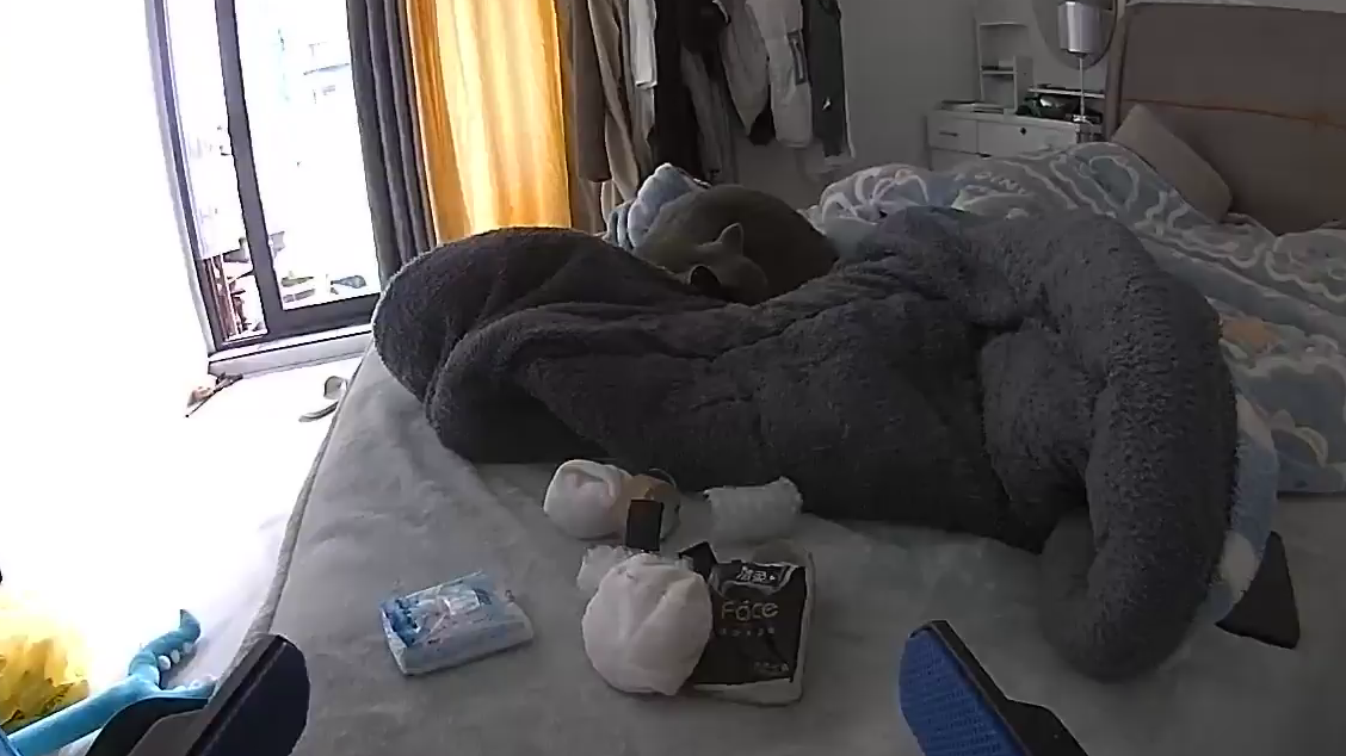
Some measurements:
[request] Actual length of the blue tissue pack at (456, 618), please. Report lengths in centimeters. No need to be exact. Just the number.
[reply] 7
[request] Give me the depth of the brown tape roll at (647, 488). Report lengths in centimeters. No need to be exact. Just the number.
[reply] 47
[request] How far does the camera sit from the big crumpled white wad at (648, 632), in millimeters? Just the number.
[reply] 335
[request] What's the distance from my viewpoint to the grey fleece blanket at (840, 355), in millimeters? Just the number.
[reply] 522
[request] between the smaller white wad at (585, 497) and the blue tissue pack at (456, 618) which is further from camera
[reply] smaller white wad
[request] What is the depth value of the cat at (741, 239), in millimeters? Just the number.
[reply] 773
